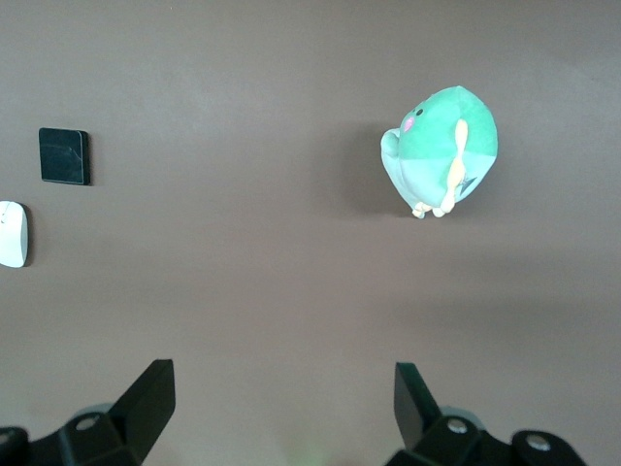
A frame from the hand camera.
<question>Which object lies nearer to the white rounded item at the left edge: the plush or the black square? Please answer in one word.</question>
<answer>Square</answer>
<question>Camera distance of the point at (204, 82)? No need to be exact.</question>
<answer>roughly 562 mm</answer>
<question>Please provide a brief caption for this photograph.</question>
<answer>Gripper above scattered tabletop items</answer>
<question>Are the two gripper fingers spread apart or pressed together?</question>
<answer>The two gripper fingers are spread apart.</answer>
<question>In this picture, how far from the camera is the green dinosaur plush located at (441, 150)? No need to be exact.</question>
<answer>roughly 382 mm</answer>
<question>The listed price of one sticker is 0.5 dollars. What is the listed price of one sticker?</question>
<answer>The listed price of one sticker is 0.5 dollars.</answer>
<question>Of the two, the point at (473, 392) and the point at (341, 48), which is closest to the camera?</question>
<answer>the point at (341, 48)</answer>
